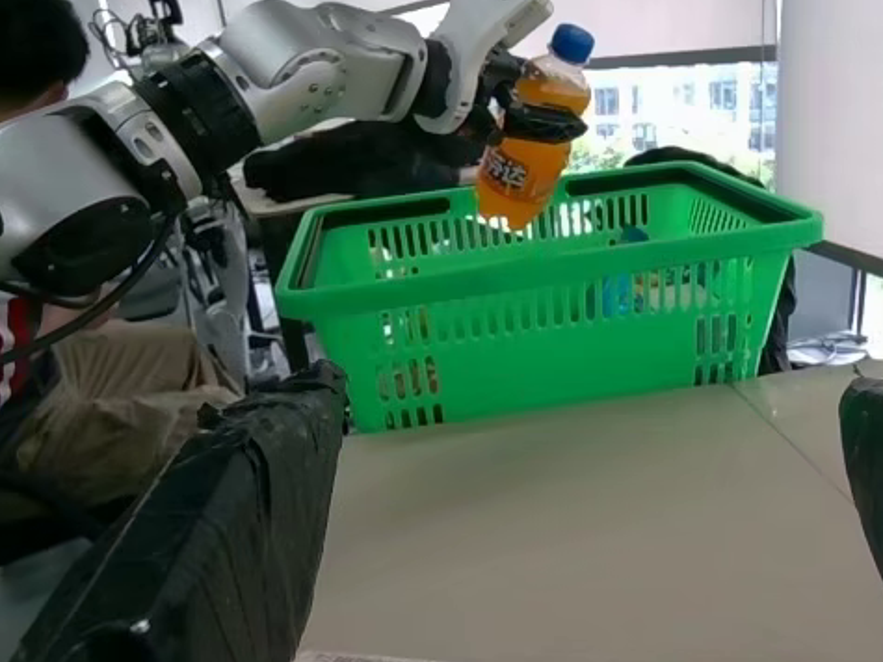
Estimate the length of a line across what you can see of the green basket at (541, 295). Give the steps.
Real size ~ 33.6 cm
Edge pixels: (310, 323), (784, 266)
Size in the image = sqrt((784 - 310)**2 + (323 - 266)**2) = 477 px
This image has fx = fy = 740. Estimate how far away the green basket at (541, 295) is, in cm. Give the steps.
Depth = focal length * real size / size in the image = 740 * 33.6 / 477 = 52.1 cm
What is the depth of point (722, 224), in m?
0.67
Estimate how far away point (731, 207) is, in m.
0.64
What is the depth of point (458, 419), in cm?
55.3
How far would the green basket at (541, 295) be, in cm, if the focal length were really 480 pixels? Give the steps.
Depth = focal length * real size / size in the image = 480 * 33.6 / 477 = 33.8 cm
